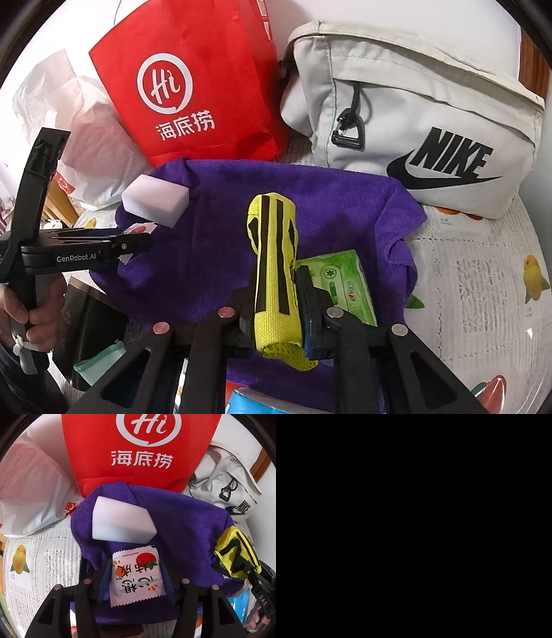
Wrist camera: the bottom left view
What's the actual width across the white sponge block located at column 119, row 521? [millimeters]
54 mm.
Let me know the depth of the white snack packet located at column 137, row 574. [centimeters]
10 cm.
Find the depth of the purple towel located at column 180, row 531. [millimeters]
188 mm.
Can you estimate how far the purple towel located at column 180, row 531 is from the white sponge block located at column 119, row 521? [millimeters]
123 mm.
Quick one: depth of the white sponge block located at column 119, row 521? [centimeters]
13 cm.
